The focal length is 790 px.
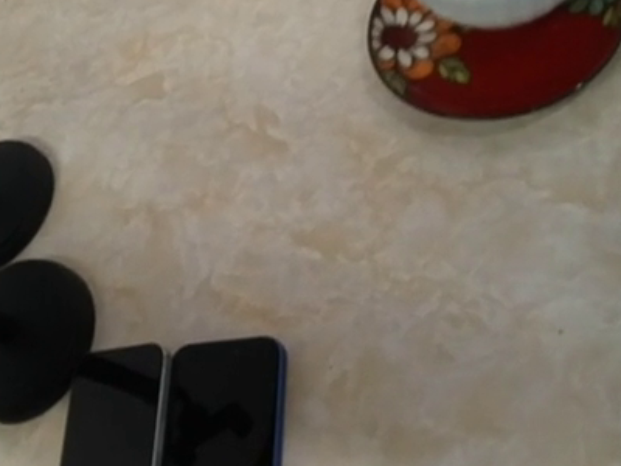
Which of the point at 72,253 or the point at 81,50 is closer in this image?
the point at 72,253

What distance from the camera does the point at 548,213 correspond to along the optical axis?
0.412 metres

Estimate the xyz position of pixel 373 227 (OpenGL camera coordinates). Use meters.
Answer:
(0.035, 0.003, -0.448)

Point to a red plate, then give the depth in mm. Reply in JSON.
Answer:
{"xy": [499, 61], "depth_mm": 460}

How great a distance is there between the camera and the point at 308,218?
0.467 meters

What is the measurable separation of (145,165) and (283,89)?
0.357ft

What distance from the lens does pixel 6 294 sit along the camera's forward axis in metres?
0.511

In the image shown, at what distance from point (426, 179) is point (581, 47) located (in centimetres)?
11.8

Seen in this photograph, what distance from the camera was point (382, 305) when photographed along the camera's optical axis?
424mm

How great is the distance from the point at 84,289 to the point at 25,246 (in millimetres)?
77

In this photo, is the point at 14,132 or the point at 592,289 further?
the point at 14,132

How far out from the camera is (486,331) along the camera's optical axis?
1.298 feet

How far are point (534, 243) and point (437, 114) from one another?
0.093 metres

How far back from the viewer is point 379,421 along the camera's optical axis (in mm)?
394

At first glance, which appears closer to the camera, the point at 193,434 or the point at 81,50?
the point at 193,434

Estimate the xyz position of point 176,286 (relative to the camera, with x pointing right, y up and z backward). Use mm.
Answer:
(-82, -33, -480)

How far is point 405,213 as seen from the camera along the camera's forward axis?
0.444m

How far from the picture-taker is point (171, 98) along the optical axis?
0.559 metres
